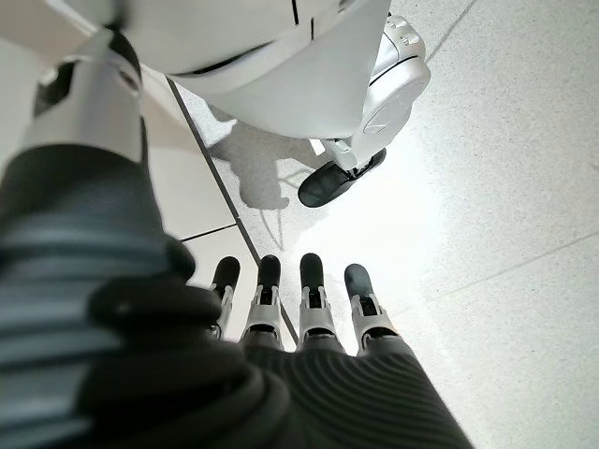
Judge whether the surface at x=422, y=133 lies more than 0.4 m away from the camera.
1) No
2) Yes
2
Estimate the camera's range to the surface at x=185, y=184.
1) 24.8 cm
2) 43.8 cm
2
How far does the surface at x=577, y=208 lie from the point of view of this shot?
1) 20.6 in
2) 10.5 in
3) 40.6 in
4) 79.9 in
1
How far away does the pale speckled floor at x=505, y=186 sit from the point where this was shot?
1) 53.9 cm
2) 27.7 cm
1
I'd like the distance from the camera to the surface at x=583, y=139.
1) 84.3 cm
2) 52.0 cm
2
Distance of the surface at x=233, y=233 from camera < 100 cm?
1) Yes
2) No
1
